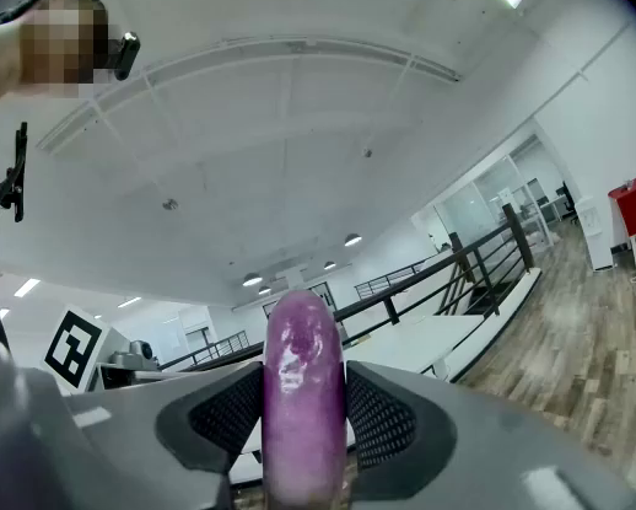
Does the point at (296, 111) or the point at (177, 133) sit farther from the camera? The point at (296, 111), I'd say.
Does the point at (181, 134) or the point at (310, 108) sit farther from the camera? The point at (310, 108), I'd say.
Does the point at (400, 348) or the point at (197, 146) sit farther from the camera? The point at (197, 146), I'd say.
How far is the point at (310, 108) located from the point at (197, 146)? They're about 168 centimeters apart.
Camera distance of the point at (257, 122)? Maybe 224 centimeters.
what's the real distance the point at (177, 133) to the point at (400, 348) That's roughly 316 centimeters.
